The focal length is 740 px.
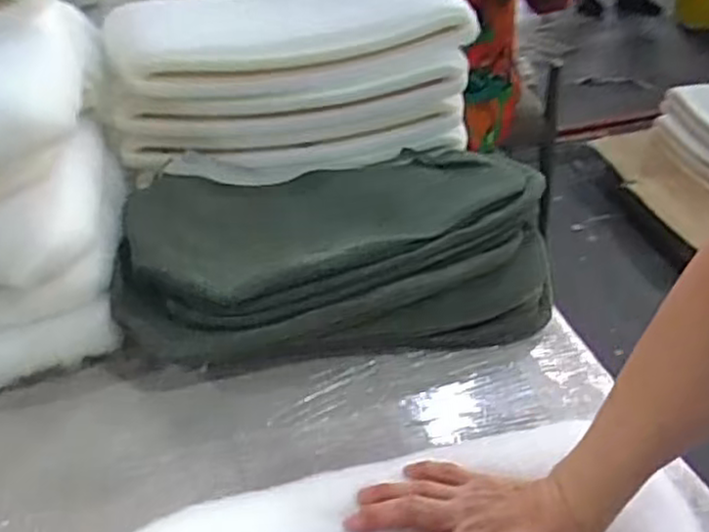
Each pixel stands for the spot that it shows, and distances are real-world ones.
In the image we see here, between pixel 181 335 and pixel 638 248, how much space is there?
173.7 cm

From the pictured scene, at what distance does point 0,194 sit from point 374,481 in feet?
1.417

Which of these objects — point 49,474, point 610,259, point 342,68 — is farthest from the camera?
point 610,259

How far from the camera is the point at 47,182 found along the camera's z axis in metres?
0.742

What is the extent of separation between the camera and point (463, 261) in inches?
31.44

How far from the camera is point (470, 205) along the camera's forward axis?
0.851 meters

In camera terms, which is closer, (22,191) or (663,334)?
(663,334)

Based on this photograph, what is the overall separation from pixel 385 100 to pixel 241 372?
42.0 cm

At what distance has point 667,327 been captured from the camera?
508 millimetres

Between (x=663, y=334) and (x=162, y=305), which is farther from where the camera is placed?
(x=162, y=305)

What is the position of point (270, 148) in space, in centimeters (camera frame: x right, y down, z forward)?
(-11.0, -15.6, 100.1)

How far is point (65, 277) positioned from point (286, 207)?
0.274 metres

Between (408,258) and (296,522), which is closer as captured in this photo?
(296,522)

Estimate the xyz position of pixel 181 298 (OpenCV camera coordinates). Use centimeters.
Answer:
(-17.3, 3.3, 76.0)

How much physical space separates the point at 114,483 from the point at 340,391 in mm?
229

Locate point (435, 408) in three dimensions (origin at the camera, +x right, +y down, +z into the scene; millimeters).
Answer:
(83, 146, 751)

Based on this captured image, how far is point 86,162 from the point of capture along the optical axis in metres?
0.841

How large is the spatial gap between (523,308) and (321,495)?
328 millimetres

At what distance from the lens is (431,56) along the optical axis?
0.978 meters

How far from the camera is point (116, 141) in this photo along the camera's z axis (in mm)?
962

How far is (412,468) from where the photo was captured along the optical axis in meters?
0.631

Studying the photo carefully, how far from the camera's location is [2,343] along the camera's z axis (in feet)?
2.456

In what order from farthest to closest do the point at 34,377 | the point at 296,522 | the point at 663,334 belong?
the point at 34,377 > the point at 296,522 > the point at 663,334
